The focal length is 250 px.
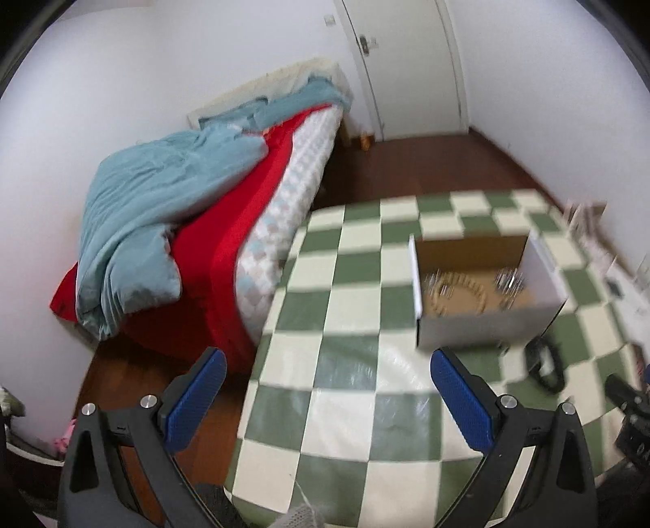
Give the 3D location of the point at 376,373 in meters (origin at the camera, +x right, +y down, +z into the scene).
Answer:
(0.055, 0.110, 0.261)

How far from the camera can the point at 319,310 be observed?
1.136 feet

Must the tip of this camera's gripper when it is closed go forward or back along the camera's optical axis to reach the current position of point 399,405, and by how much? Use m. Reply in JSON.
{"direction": "forward", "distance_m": 0.098}

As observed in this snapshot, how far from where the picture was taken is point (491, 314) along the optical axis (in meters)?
0.20

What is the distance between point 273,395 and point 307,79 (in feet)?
7.16

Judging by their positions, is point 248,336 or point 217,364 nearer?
point 217,364

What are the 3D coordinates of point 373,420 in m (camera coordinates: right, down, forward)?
(0.048, 0.151, 0.225)

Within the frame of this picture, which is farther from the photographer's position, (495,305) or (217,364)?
(495,305)

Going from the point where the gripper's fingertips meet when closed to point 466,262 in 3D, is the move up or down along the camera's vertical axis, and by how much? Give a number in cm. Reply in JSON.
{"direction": "up", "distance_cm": 5.3}

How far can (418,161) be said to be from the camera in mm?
1534

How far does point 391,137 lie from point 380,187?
3.235 ft

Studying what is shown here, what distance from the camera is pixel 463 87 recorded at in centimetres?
144.9

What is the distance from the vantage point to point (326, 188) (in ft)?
5.10

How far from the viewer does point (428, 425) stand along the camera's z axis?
8.01 inches

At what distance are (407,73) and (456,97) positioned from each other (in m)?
0.49

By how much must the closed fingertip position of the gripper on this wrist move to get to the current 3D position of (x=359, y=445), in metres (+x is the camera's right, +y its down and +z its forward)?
(0.033, 0.138, 0.079)

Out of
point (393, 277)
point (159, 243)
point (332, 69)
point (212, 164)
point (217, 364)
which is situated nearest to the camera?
point (217, 364)

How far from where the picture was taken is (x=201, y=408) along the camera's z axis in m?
0.08

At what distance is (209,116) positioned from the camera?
1.86 metres

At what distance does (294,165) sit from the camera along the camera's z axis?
0.75 meters

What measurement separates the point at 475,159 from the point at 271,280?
172.0 cm

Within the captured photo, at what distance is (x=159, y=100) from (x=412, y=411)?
2813mm

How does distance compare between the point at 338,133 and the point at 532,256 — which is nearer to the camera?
the point at 532,256

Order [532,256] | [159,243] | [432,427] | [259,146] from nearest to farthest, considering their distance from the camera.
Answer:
[432,427] < [532,256] < [159,243] < [259,146]

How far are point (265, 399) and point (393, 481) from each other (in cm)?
17.8

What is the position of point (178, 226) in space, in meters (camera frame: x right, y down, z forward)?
(-0.394, -0.130, 0.570)

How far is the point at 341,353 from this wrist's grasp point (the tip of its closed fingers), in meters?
0.17
